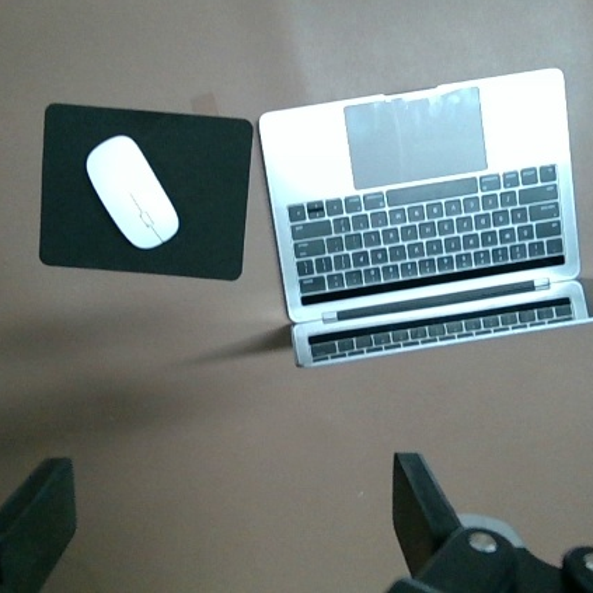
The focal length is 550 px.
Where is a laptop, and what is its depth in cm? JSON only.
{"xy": [424, 203], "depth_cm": 54.3}
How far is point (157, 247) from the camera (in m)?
0.550
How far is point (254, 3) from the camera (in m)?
0.524
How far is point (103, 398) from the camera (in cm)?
56.9
